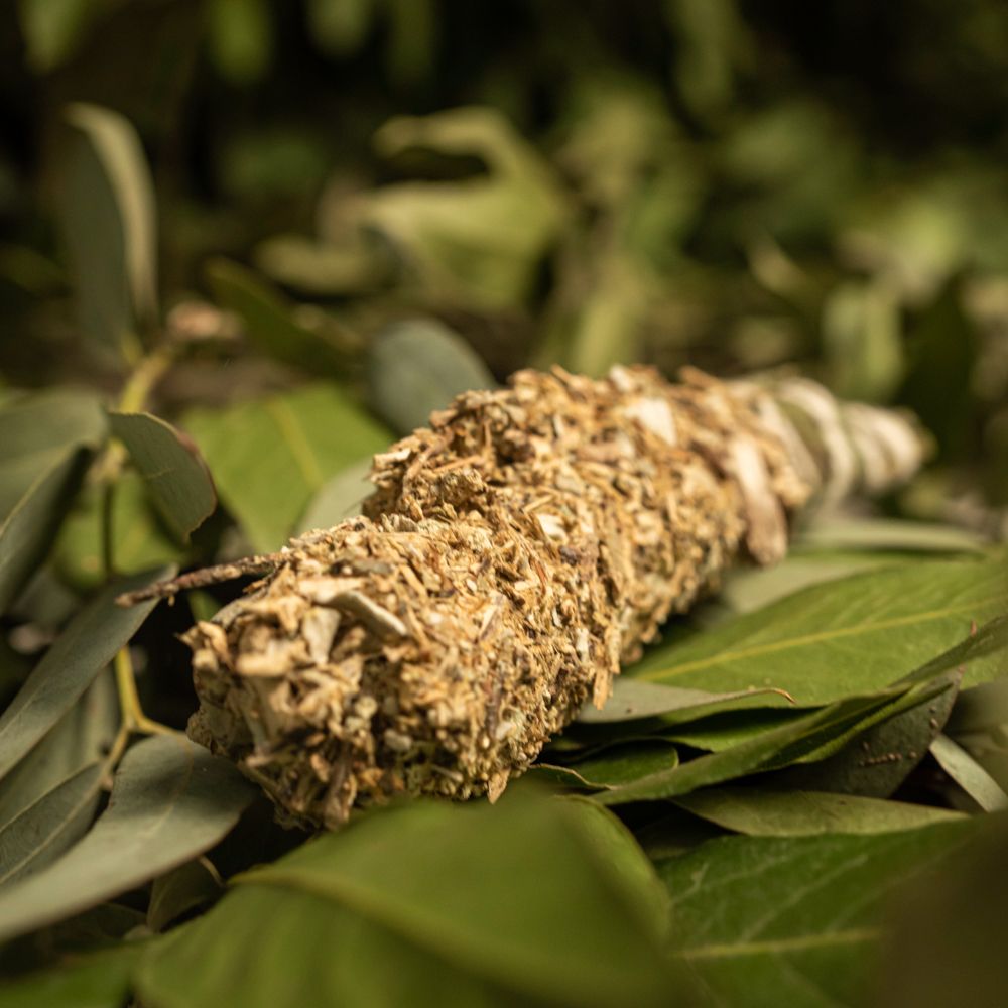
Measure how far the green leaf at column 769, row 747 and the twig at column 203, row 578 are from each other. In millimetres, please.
98
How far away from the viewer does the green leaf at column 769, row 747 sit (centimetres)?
26.1
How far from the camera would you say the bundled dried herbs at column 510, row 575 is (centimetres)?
26.8
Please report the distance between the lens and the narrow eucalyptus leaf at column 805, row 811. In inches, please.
10.5
